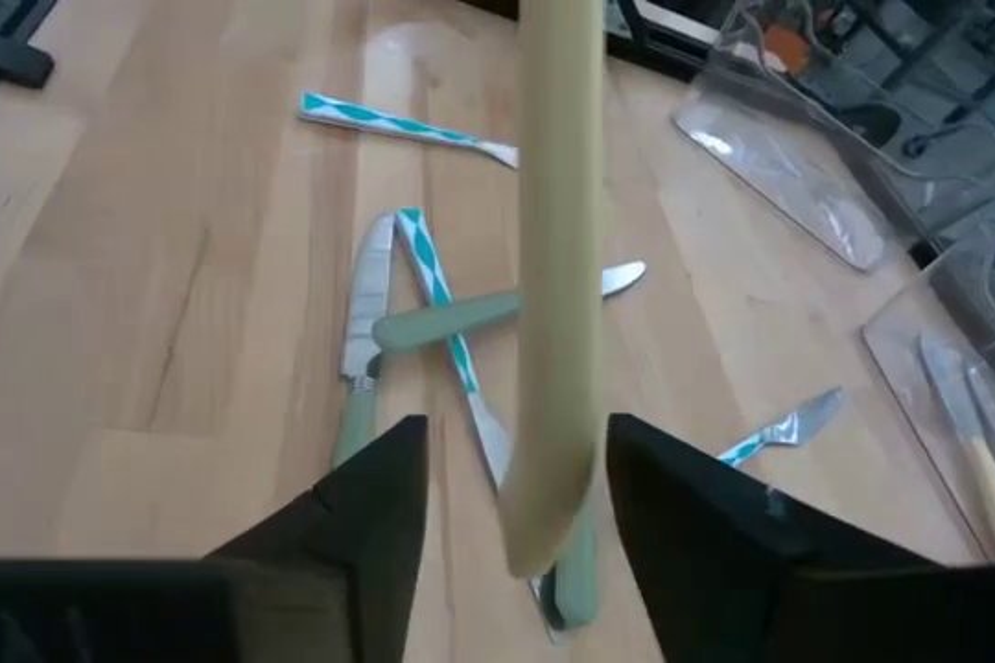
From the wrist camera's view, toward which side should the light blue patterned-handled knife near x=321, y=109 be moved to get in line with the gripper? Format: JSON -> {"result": "right"}
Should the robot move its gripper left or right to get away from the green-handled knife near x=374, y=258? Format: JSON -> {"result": "right"}
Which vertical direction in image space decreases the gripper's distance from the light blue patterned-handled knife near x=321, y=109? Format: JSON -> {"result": "up"}
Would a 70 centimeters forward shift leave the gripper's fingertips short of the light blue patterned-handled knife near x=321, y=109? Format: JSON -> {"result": false}
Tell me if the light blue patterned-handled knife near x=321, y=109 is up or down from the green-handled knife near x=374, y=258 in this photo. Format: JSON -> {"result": "up"}
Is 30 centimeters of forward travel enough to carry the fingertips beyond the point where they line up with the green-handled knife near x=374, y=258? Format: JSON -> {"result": true}
